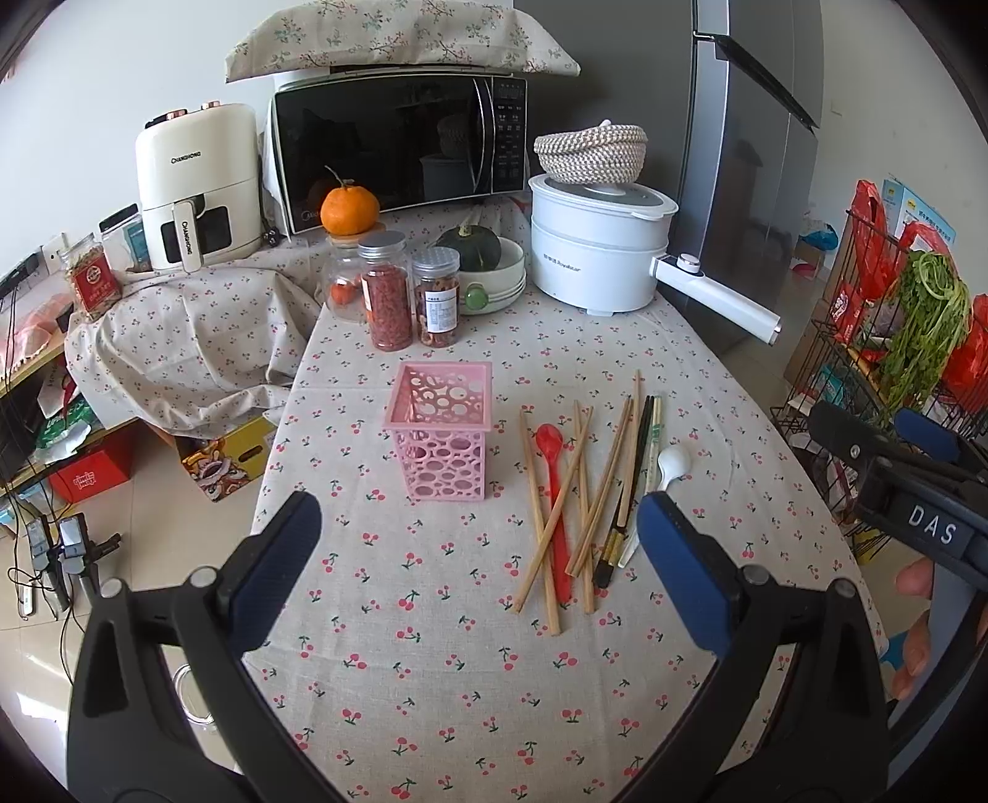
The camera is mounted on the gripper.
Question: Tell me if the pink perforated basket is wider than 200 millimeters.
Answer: no

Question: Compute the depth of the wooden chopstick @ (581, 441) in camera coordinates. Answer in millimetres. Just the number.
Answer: 364

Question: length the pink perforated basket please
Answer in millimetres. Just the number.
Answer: 119

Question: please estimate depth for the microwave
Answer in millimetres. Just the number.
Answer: 527

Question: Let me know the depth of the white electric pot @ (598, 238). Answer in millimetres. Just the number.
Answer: 464

